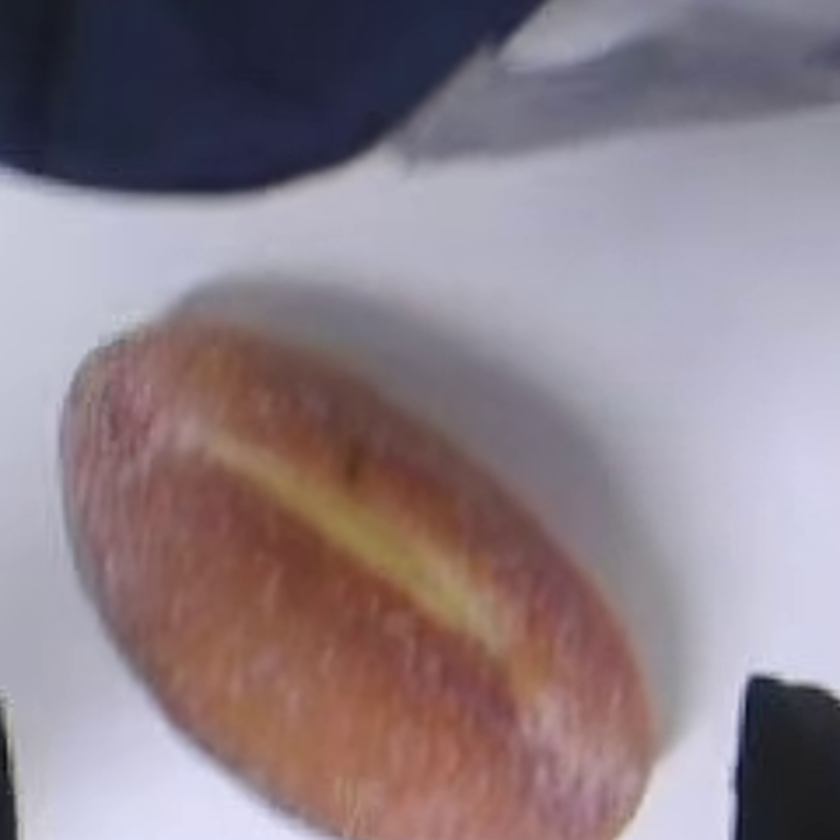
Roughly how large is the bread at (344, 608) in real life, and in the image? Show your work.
Physical span ~ 11.5 cm
Edges: (70, 399), (626, 824)
Apparent span = sqrt((626 - 70)**2 + (824 - 399)**2) = 700 px
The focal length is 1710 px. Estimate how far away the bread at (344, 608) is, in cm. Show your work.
Depth = focal length * physical span / apparent span = 1710 * 11.5 / 700 = 28.1 cm
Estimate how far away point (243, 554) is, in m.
0.265
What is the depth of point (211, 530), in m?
0.267
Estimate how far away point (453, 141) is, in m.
0.304
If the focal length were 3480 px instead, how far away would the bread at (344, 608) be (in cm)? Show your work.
Depth = focal length * physical span / apparent span = 3480 * 11.5 / 700 = 57.2 cm
